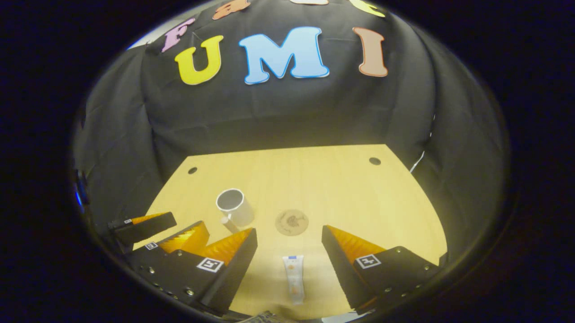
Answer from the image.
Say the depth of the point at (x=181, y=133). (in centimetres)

68.5 cm

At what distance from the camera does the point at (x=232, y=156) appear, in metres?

0.715 m

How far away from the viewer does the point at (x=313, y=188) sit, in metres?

0.474 m

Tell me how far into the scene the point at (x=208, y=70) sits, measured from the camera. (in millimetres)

476 mm

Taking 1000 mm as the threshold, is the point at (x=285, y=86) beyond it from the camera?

nope

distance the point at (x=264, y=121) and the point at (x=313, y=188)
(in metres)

0.408 m

